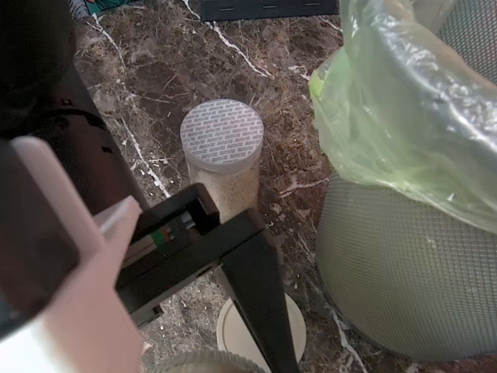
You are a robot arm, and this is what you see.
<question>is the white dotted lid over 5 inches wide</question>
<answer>No</answer>
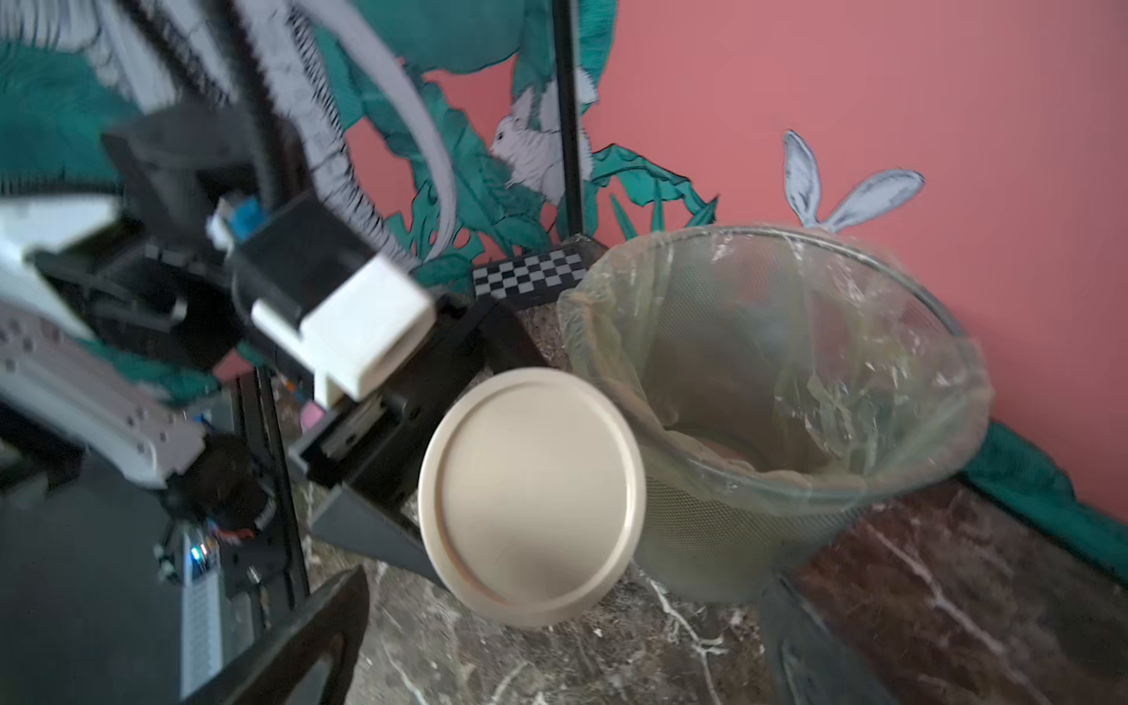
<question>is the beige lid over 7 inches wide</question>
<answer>No</answer>
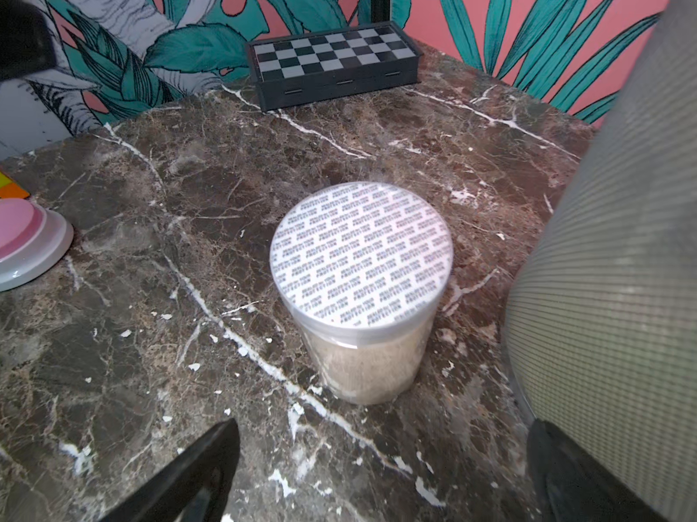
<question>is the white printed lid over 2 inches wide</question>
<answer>Yes</answer>
